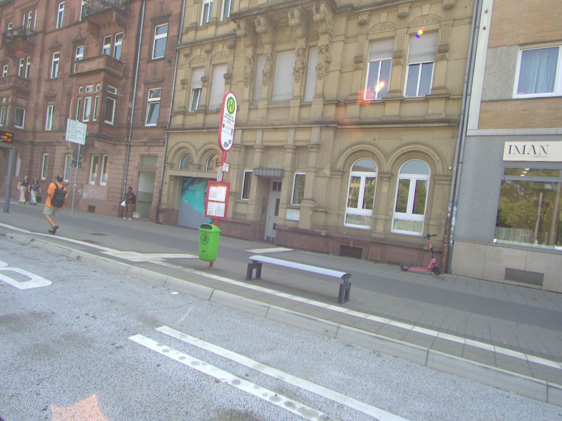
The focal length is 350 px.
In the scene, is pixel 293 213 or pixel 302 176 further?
pixel 302 176

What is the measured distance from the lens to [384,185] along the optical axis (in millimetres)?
12667

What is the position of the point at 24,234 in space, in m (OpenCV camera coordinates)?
(-6.83, 0.60, 8.86)

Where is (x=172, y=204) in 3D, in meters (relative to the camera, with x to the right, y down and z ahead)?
(-5.74, -0.29, 18.13)

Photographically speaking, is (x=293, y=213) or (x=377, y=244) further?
(x=293, y=213)

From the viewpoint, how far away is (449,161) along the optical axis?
38.5 ft

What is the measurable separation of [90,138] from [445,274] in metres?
18.5

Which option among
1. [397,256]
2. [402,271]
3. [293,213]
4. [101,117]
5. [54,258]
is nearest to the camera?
[54,258]

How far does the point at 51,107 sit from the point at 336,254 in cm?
2396

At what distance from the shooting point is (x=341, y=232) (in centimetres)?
1336

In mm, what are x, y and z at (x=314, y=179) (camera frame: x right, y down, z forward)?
(1300, -1138, 13508)

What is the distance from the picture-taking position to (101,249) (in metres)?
7.70

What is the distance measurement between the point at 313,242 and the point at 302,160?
10.8 ft

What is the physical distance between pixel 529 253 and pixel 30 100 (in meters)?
31.1

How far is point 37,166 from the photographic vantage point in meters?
24.5

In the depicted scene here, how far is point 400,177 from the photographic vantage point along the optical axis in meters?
12.8

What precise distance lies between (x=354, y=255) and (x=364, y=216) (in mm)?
1478

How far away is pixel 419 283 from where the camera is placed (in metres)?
8.87

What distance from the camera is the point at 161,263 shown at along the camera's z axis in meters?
6.96

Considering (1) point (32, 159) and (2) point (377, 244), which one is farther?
(1) point (32, 159)

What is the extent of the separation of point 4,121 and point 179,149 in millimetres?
16890

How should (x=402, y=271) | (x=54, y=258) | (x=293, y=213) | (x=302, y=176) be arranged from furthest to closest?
(x=302, y=176), (x=293, y=213), (x=402, y=271), (x=54, y=258)

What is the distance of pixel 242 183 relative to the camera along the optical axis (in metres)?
15.6
